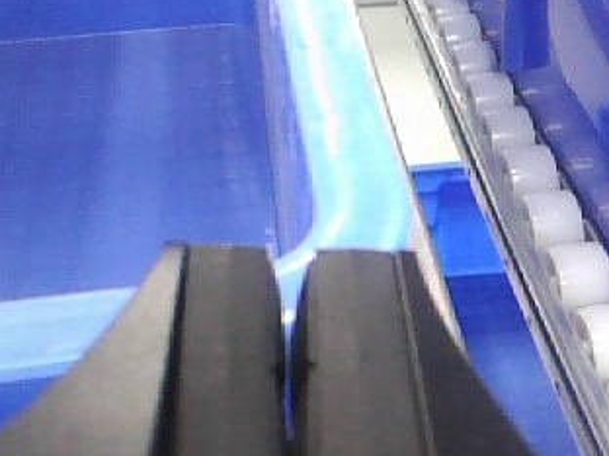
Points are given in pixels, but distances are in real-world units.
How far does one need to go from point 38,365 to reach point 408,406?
0.087 meters

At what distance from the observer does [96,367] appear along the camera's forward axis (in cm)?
9.2

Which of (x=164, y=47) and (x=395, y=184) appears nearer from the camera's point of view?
(x=395, y=184)

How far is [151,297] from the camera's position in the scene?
4.14 inches

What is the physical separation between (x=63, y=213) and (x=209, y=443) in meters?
0.351

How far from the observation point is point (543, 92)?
0.475 meters

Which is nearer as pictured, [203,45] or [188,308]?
[188,308]

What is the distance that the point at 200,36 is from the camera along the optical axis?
0.535 meters

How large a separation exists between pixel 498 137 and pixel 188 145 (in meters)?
0.157

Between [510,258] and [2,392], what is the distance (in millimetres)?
329

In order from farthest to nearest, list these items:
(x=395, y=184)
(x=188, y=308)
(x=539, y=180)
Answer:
(x=539, y=180), (x=395, y=184), (x=188, y=308)

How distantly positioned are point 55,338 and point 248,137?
0.307 metres

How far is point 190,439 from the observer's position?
0.090 m

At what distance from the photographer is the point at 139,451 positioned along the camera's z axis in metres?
0.080

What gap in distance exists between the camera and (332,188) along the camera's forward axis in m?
0.182

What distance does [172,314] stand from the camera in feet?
0.334

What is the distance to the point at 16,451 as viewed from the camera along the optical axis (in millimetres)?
79

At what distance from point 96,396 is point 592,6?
1.111 ft

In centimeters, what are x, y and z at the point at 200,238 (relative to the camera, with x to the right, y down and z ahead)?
(-4.4, 0.5, 41.1)

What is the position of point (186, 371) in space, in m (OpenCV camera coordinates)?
(-0.012, 0.014, 0.097)

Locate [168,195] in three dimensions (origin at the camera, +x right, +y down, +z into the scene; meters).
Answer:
(-0.061, -0.014, 0.432)

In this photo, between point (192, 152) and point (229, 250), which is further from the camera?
point (192, 152)

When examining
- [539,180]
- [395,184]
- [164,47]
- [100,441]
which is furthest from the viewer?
[164,47]
